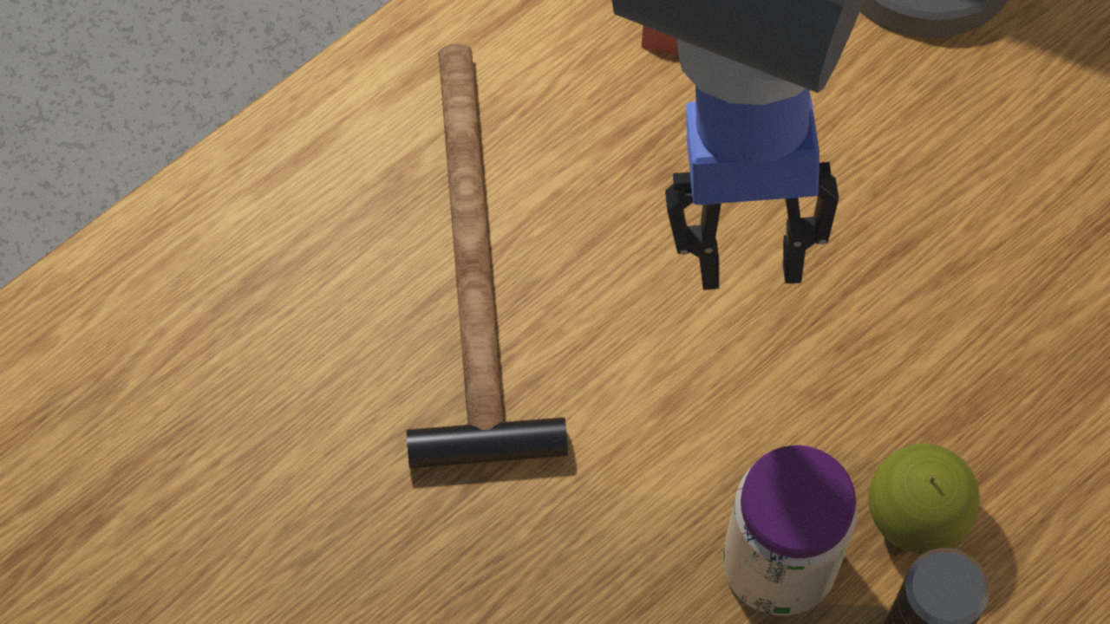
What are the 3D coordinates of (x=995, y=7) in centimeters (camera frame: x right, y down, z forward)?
(32.8, -22.7, 186.7)

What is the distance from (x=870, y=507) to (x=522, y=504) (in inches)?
9.38

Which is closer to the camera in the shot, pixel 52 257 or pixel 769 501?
pixel 769 501

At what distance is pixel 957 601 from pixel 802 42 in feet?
1.447

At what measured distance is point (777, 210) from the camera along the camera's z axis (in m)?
1.823

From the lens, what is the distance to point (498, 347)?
5.832 ft

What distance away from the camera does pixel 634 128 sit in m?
1.848

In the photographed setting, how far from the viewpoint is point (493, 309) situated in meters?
1.774

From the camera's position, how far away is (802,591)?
1.647m

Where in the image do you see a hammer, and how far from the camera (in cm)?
(475, 302), 176.3 cm

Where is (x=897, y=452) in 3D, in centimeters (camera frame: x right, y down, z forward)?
(23.1, 9.5, 169.4)

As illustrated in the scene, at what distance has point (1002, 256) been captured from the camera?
1.810m

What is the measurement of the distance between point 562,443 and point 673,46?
1.080 feet

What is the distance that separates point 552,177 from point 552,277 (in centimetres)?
8.1

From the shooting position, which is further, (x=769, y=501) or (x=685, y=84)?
(x=685, y=84)

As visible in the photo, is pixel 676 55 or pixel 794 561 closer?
pixel 794 561

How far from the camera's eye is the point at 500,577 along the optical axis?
171.0cm

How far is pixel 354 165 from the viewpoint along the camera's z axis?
1834mm
